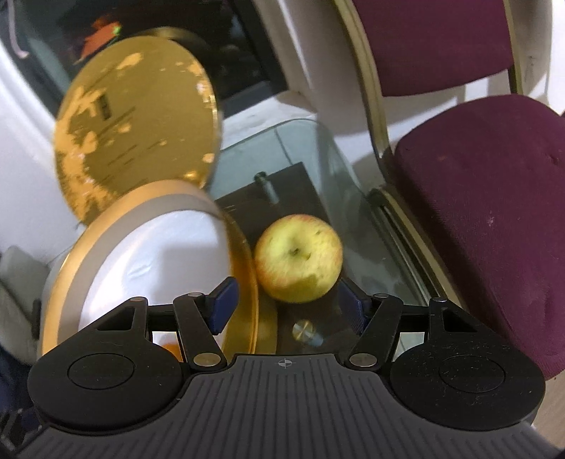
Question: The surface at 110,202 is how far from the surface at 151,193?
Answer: 11.9 cm

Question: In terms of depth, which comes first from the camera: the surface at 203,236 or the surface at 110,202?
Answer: the surface at 203,236

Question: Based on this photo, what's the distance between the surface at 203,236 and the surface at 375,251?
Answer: 21.1 cm

